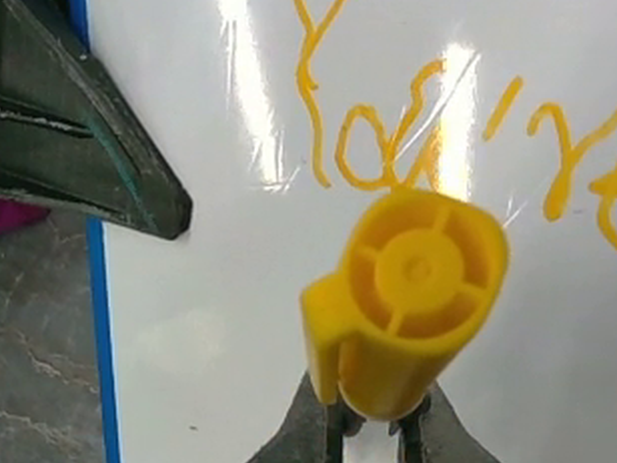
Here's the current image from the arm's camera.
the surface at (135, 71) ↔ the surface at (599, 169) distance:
12.9 cm.
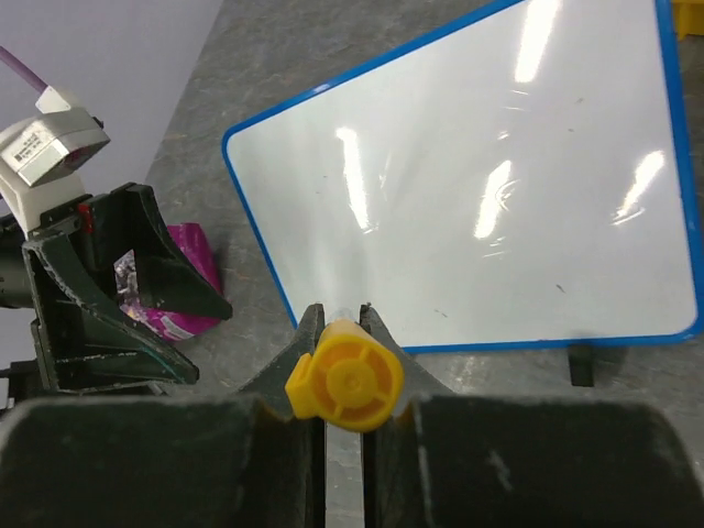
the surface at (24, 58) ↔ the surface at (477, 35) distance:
68.8 cm.
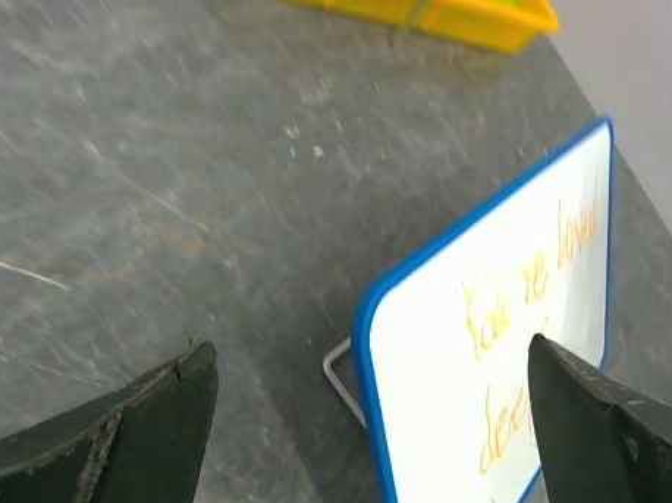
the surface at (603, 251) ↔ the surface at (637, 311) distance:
21.1 cm.
